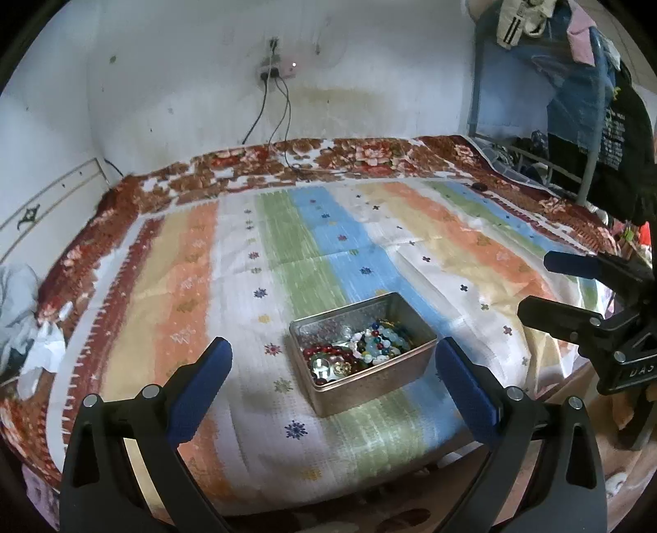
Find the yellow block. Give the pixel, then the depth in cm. not in view
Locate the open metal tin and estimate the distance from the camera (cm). (372,383), 23.2 cm
